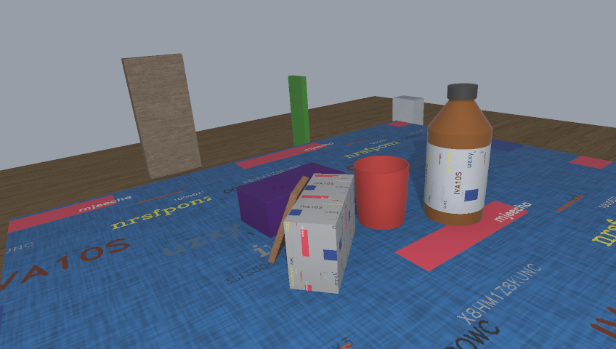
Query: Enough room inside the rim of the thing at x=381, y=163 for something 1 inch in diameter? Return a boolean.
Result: True
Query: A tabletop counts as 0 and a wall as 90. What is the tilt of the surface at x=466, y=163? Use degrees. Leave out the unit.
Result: 90
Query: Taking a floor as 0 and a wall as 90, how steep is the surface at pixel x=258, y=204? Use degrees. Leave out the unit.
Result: 90
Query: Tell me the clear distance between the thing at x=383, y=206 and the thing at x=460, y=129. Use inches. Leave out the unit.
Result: 1
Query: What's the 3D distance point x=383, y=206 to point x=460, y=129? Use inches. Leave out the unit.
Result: 4
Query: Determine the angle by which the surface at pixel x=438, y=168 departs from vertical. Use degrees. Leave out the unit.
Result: 0
